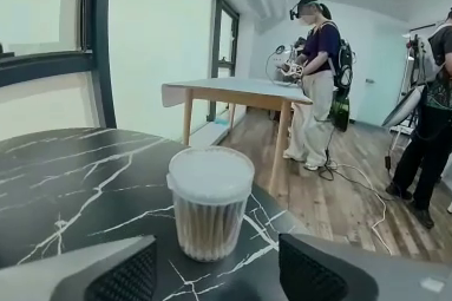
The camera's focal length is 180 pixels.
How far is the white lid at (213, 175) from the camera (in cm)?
11.0
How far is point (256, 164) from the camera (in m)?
1.761
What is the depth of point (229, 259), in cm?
13.0
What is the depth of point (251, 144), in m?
2.197
